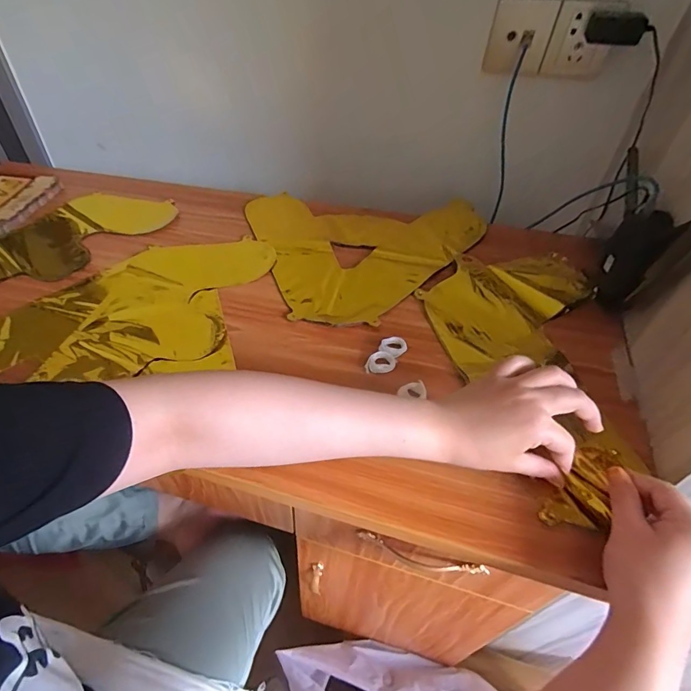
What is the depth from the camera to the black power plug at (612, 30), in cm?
59.3
